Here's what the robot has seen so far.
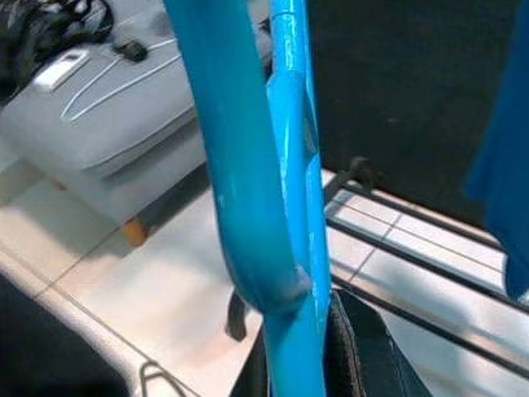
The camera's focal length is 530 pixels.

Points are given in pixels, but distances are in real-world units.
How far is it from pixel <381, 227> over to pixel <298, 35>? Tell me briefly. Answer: ~109 centimetres
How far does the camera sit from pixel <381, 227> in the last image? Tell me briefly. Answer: Close to 117 centimetres.
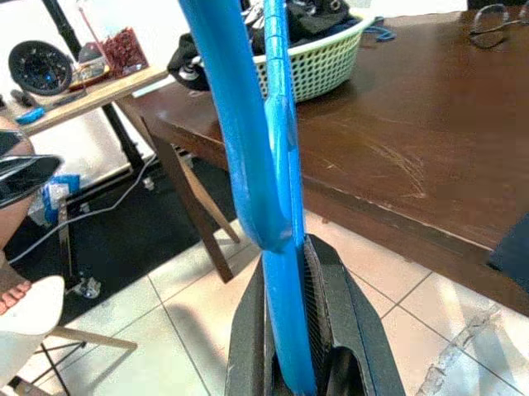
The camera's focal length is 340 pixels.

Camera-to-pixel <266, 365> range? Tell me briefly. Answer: Somewhere near 7 centimetres.
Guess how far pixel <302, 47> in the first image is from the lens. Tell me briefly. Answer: About 11 centimetres from the camera.
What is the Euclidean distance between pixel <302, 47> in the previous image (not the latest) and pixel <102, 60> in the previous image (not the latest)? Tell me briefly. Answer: 119 centimetres
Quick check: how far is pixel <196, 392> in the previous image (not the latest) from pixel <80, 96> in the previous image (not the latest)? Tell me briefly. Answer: approx 64 centimetres
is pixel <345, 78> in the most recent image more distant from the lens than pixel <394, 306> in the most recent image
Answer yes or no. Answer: no
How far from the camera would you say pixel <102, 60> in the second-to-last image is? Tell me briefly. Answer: It's about 121 centimetres away.
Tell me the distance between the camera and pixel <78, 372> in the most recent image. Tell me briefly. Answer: I'd estimate 107 centimetres.
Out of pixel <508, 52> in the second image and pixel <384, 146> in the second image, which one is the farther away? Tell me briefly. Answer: My answer is pixel <508, 52> in the second image.
